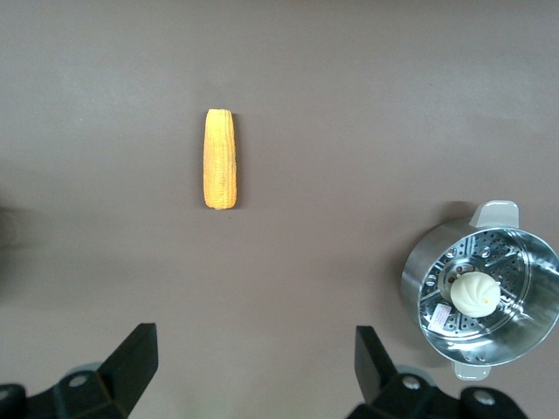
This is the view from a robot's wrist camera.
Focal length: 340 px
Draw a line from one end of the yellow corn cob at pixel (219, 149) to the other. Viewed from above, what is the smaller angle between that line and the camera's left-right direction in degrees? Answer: 88
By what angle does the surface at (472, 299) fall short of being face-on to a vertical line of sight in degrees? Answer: 22
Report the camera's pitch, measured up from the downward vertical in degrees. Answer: 11
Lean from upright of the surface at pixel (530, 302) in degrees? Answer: 20
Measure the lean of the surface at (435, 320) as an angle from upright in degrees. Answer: 87
